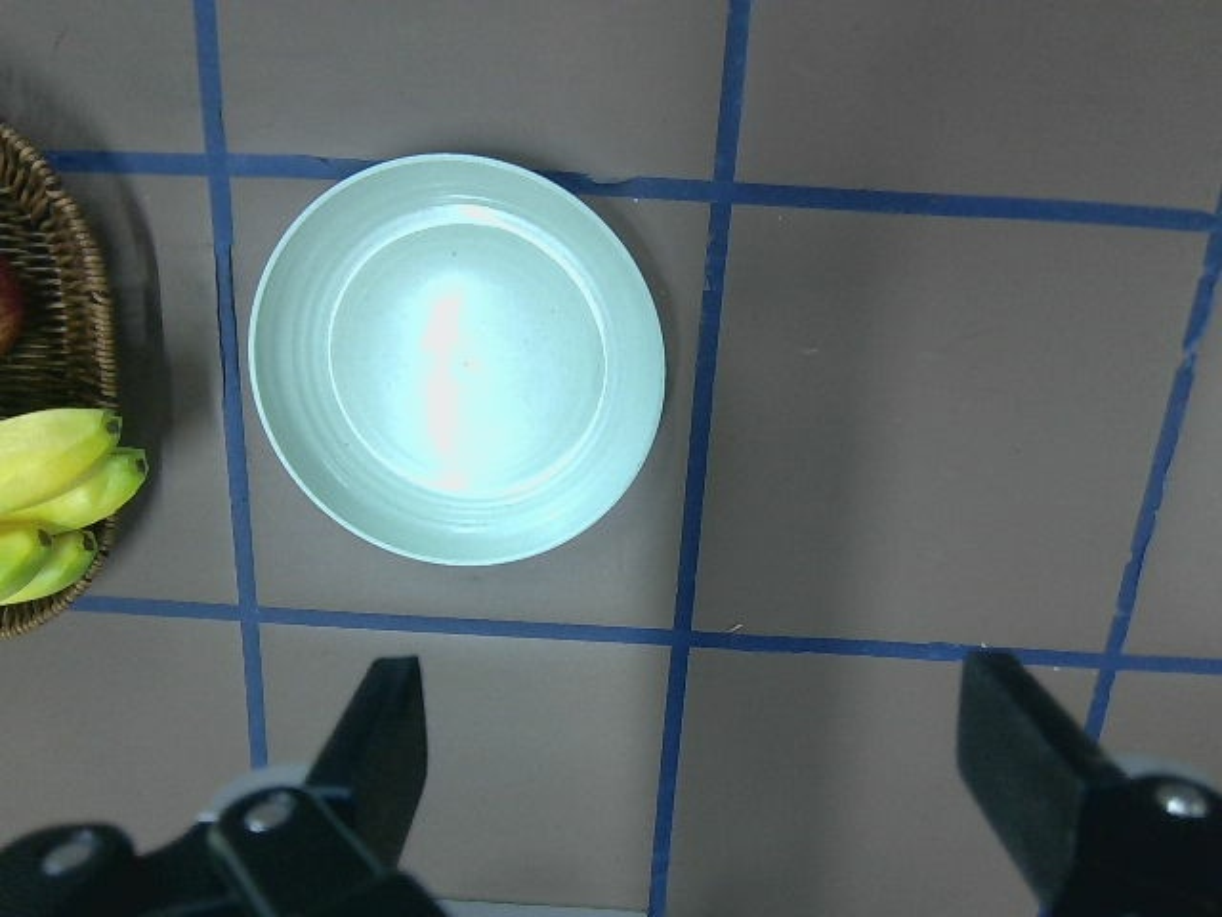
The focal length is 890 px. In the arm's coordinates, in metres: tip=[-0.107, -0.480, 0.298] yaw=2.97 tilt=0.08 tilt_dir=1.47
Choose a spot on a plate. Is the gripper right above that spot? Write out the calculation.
Plate: at (461, 358)
Spot straight below the gripper: (659, 373)
Gap right in the picture ≈ -0.096 m
Gap up in the picture ≈ 0.007 m
Picture right, in the arm's axes = (cos(yaw), sin(yaw)) = (cos(2.97), sin(2.97)) = (-0.985, 0.171)
Picture up, in the arm's axes = (-sin(yaw), cos(yaw)) = (-0.171, -0.985)
Move = gap right * picture right + gap up * picture up = -0.096 * (-0.985, 0.171) + 0.007 * (-0.171, -0.985) = (0.093, -0.023) m
Target = tip + move = (-0.107, -0.480) + (0.093, -0.023) = (-0.014, -0.503) m
Distance to move = sqrt(0.093^2 + (-0.023)^2) = 0.096 m
Lined up (within 0.02 m)? 0.096 >= 0.02, so no
